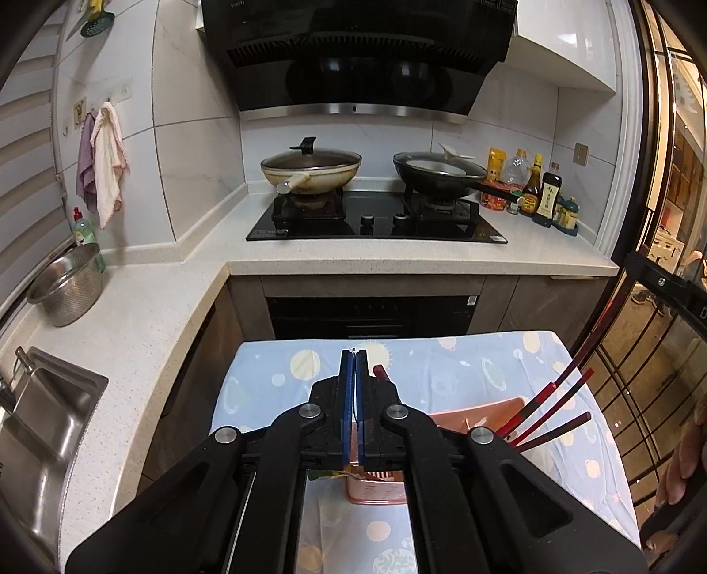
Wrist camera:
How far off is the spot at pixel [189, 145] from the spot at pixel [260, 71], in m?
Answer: 0.377 m
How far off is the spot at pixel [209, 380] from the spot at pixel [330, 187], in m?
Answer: 0.606 m
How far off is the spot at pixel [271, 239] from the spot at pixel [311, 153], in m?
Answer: 0.291 m
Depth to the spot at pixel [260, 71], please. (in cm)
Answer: 66.6 cm
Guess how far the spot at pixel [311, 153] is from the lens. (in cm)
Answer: 74.3 cm
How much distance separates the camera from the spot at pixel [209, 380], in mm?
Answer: 507 mm
